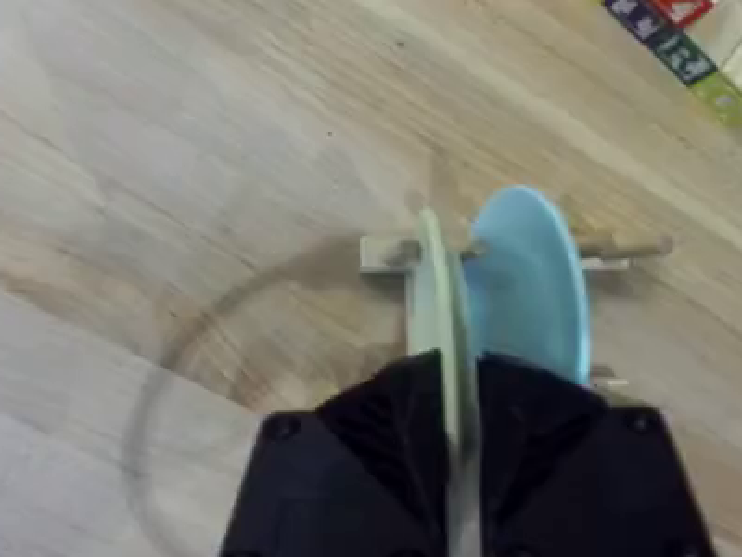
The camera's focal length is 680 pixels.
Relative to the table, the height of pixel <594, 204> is 0.0 cm.
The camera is 31.2 cm above the table.
